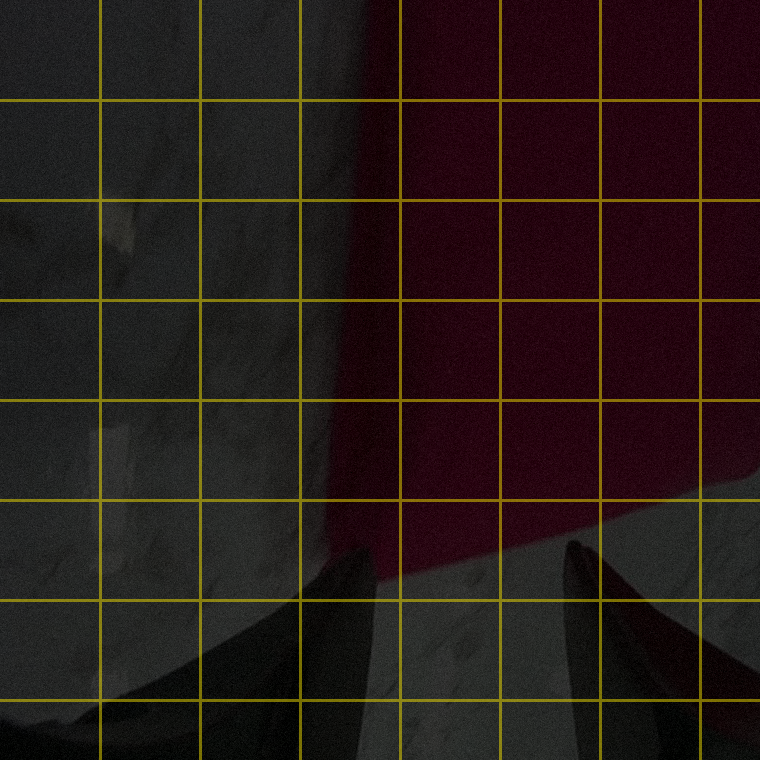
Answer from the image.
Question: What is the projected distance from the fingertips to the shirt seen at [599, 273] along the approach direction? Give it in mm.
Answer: About 95 millimeters.

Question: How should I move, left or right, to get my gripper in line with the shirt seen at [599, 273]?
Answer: Right.

